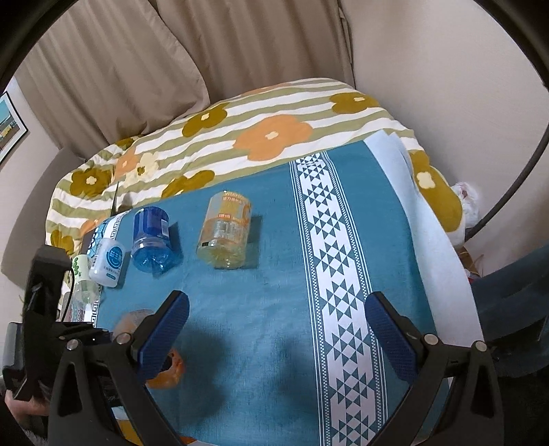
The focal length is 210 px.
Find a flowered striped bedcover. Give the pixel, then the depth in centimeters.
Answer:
(240, 126), 77.9 centimeters

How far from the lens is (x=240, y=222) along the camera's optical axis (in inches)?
9.43

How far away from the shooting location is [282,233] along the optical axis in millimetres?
269

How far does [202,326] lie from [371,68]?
1.239 m

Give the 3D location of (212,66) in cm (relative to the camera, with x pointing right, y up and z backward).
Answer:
(-37.8, 100.5, -92.4)

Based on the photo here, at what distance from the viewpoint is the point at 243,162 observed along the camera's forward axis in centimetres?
66.3

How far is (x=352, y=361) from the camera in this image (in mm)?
172

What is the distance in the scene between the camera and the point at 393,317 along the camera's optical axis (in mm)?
81

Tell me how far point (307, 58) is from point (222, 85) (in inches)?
21.92

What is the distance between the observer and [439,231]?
160mm

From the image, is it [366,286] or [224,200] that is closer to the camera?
[366,286]

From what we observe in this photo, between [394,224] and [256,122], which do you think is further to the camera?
[256,122]

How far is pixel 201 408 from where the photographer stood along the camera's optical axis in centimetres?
17.0

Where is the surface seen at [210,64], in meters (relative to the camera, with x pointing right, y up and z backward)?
(-0.388, 1.013, -0.913)

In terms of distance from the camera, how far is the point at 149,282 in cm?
28.0

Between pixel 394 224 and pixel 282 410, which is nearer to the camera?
pixel 282 410

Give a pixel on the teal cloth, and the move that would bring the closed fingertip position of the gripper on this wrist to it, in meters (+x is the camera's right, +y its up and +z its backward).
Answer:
(268,281), offset (-0.009, -0.018, -0.111)

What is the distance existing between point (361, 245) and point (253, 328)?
0.511 feet

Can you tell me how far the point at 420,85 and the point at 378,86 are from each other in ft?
1.085
